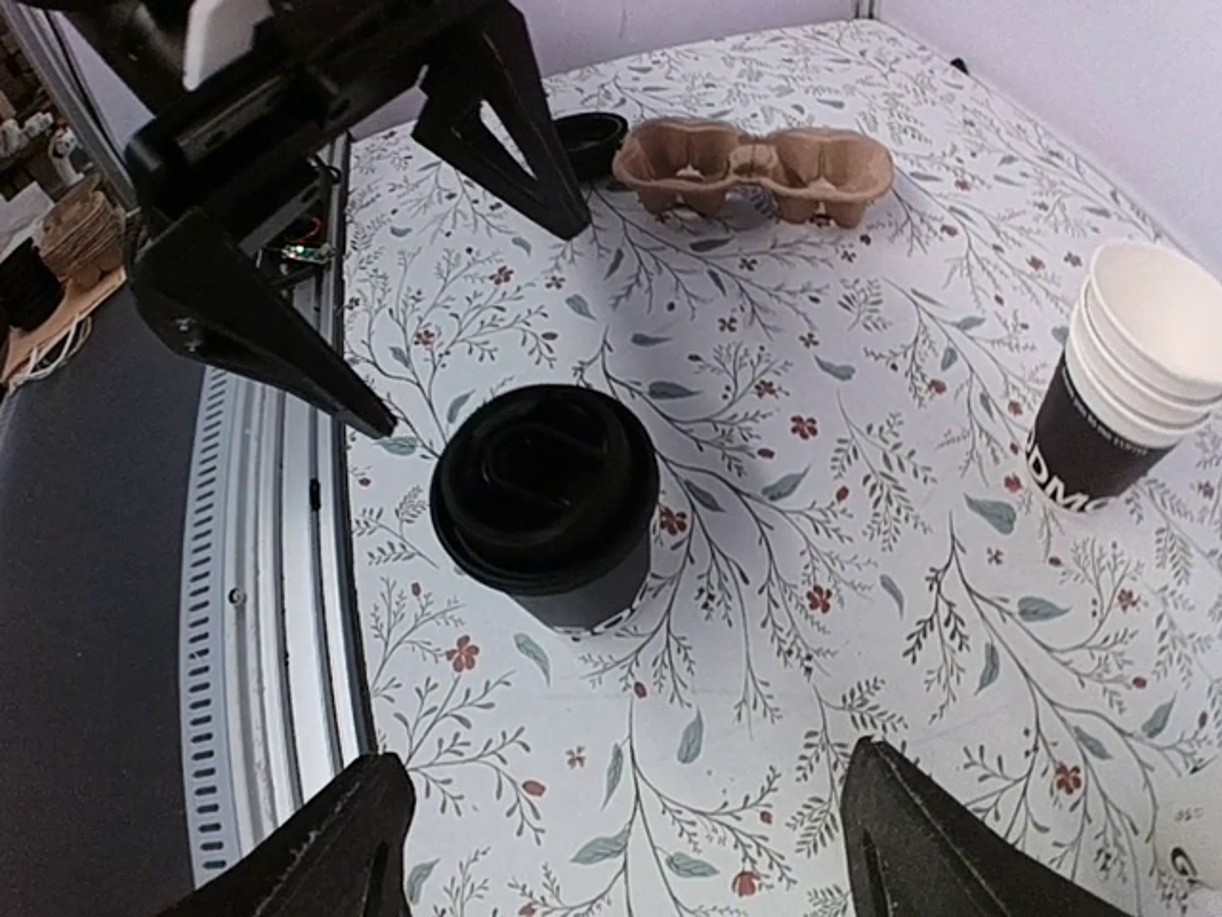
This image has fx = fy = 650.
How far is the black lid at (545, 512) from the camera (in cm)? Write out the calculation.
Real size ≈ 7.9 cm
Edges: (545, 386), (545, 593)
Size in pixels = 593 − 386 = 207 px
Distance from the camera = focal length × real size / size in pixels = 650 × 7.9 / 207 = 24.8 cm
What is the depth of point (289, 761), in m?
0.299
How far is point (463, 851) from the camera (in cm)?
26.6
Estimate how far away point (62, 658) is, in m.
0.350
